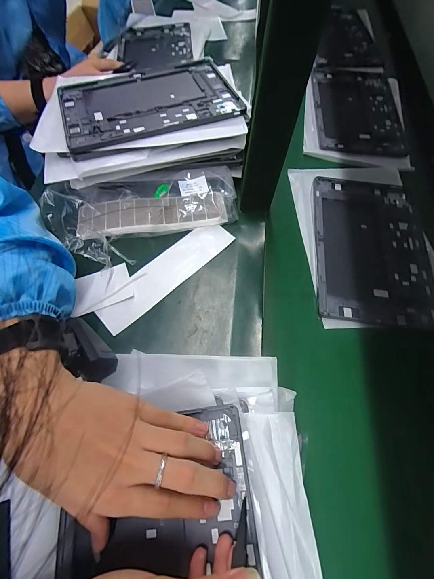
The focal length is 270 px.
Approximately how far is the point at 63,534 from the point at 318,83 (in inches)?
31.71

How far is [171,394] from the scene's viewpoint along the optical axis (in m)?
0.25

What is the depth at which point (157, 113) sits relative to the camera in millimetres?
375

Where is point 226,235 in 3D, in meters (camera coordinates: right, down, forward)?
(0.014, -0.078, 0.386)

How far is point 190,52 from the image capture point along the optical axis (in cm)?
58.2

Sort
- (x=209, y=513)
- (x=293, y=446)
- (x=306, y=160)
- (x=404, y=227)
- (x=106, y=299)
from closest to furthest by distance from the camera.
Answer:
(x=209, y=513) < (x=293, y=446) < (x=106, y=299) < (x=404, y=227) < (x=306, y=160)

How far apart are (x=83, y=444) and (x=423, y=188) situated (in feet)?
2.02

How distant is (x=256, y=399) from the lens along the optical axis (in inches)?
11.01

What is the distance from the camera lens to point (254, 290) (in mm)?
361

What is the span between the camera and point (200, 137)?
34.7cm

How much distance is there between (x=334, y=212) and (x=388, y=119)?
281 mm

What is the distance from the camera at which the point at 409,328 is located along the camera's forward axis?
347 millimetres

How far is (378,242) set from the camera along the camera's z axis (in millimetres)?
403

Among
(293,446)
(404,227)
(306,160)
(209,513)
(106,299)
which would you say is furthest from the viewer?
(306,160)

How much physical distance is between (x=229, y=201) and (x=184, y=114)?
5.48 inches

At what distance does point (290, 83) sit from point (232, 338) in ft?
0.86

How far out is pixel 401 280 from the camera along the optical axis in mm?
379

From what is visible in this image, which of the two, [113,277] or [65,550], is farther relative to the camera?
[113,277]

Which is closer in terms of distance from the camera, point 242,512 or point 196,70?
point 242,512

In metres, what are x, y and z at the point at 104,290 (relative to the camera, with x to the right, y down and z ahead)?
(-0.148, 0.001, 0.356)

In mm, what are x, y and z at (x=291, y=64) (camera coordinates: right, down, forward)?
(61, -184, 221)

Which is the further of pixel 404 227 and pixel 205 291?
pixel 404 227

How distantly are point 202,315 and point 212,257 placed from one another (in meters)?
0.09
